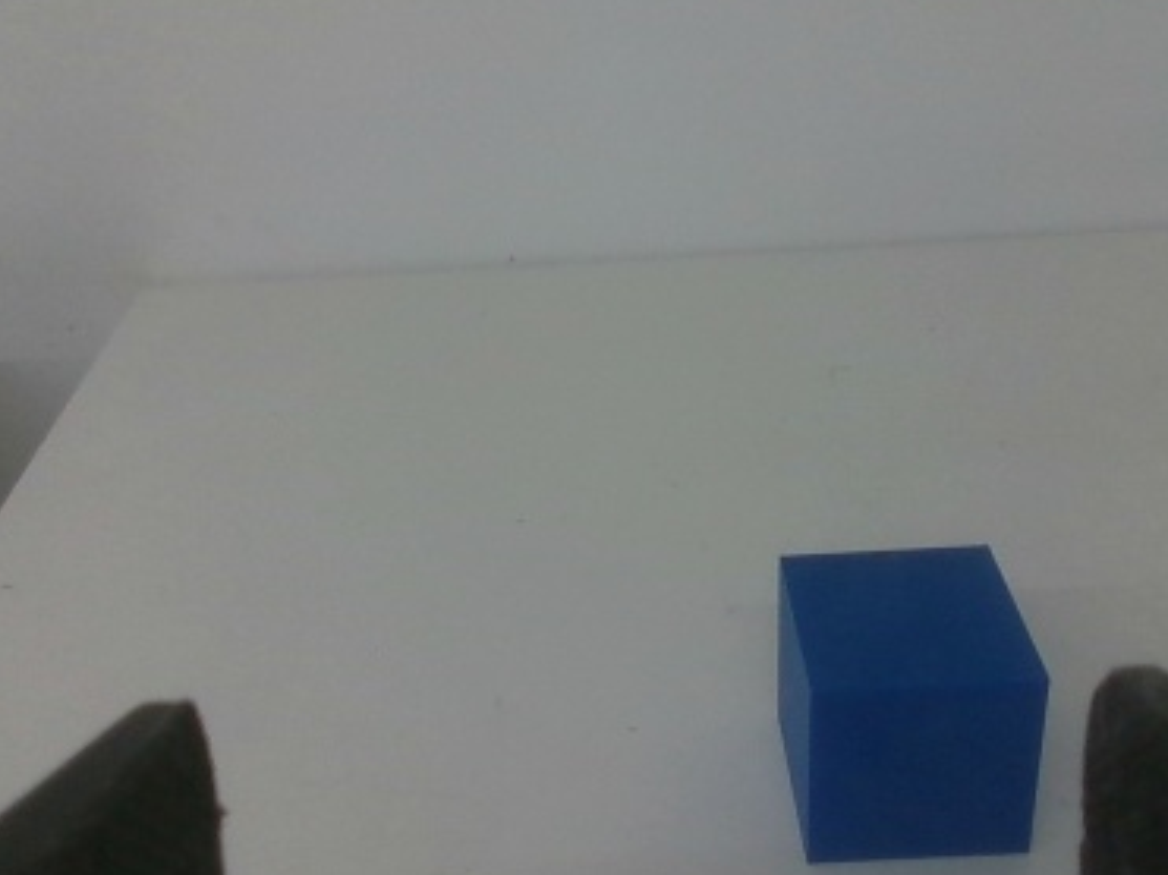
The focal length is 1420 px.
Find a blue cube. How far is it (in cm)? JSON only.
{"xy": [914, 681], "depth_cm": 29.3}
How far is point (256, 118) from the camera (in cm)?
59.6
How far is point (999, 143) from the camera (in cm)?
61.0
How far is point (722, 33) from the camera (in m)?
0.58
